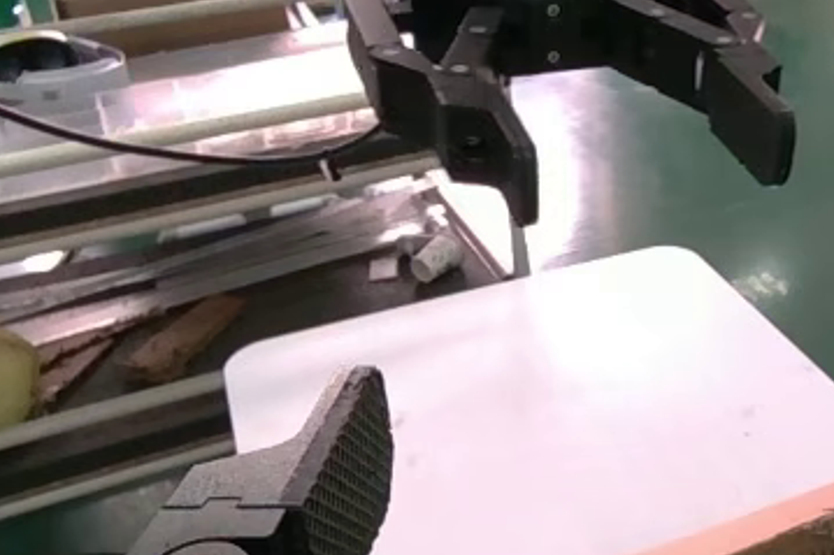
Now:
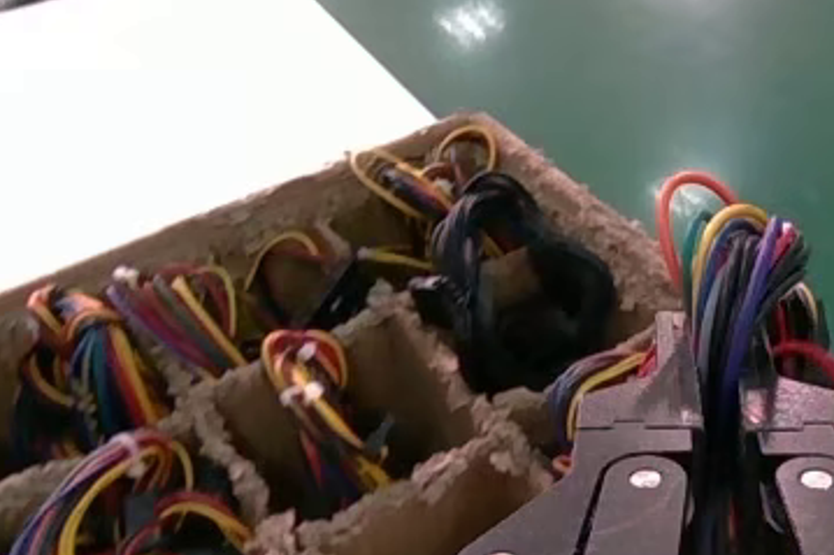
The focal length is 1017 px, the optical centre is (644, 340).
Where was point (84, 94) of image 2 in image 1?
[547, 365]
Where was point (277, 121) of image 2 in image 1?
[716, 401]
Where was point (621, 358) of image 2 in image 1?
out of view
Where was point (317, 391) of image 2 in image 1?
out of view
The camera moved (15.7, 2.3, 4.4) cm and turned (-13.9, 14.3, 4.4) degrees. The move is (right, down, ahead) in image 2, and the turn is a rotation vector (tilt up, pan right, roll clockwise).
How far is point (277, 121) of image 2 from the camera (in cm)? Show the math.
In image 1: (716, 401)
Lens distortion: small
Corrected for the turn = (716, 401) rotated by (13.9, -14.3, -4.4) degrees = (453, 154)
Shift in x = 453 − 277 = 176 px
Pixels from centre = 453 − 644 = -191 px
Depth = (focal length × move right − pixels from centre × move ahead) / shift = (1017 × 15.7 − (-191) × 4.4) / 176 = (15966.9 − (-840.4)) / 176 = 16807.3 / 176 = 95.5 cm
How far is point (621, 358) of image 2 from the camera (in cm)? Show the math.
In image 1: out of view, so can't triangulate
Depth by eye ≈ 40.7 cm
